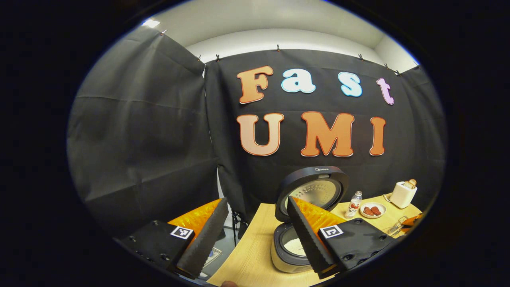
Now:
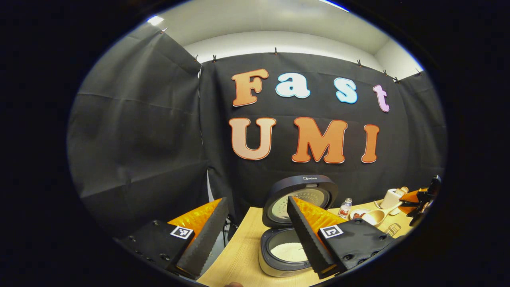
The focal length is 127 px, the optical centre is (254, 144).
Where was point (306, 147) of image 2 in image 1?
[315, 141]
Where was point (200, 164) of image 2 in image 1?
[210, 161]
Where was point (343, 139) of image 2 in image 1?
[350, 132]
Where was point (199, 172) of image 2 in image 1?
[209, 169]
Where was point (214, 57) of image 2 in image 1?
[217, 56]
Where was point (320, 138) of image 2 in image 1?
[328, 132]
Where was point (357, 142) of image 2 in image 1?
[364, 135]
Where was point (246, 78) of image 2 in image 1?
[251, 76]
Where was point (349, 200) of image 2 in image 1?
[359, 193]
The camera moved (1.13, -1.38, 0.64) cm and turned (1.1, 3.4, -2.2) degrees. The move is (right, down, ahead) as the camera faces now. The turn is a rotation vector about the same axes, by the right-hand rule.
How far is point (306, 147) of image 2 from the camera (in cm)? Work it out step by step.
Match in image 1: (315, 141)
Lens distortion: small
With the camera's turn undone = (315, 141) rotated by (-1.1, -3.4, 2.2) degrees = (306, 146)
Shift in y = 146 − 147 = -1 px, too small to triangulate
Depth ≈ 75.8 cm
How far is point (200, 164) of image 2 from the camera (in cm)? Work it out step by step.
Match in image 1: (210, 161)
Lens distortion: small
With the camera's turn undone = (210, 161) rotated by (-1.1, -3.4, 2.2) degrees = (201, 162)
Shift in y = 162 − 164 = -2 px, too small to triangulate
Depth ≈ 88.4 cm
